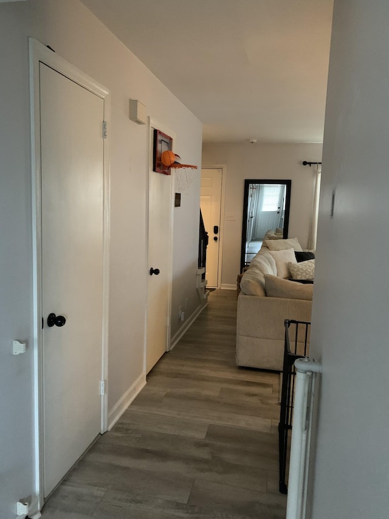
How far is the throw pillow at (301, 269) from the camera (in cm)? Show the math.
Endpoints: (288, 268), (314, 268)
True size ≈ 35.1 cm
Size in pixels = 314 - 288 = 26 px
Focal length ≈ 400 px
Depth = focal length × true size / size in pixels = 400 × 35.1 / 26 = 540.0 cm
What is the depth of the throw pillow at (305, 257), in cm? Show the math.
Endpoints: (295, 257), (313, 253)
True size ≈ 28.7 cm
Size in pixels = √((313 - 295)² + (257 - 253)²) = 18 px
Depth = focal length × true size / size in pixels = 400 × 28.7 / 18 = 637.8 cm
